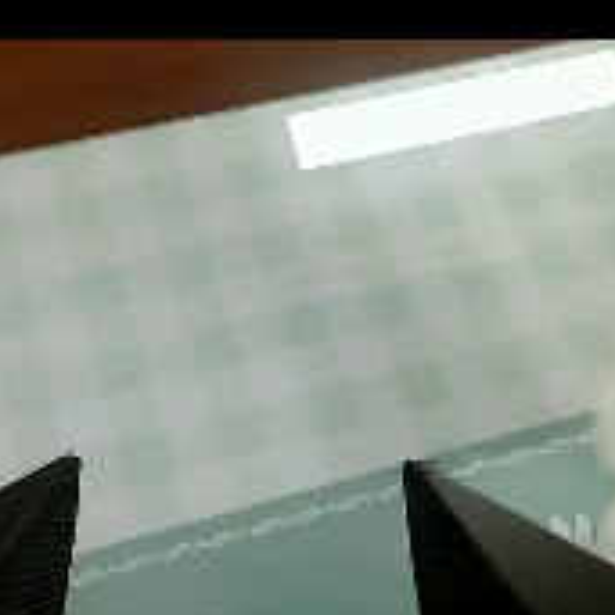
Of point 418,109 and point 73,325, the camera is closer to point 73,325.
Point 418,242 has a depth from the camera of 77.5cm.
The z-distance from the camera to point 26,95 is 80.0cm.
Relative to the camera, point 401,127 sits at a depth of 83.3cm.
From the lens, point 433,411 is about 70.5cm away.
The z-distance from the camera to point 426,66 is 86.4cm.
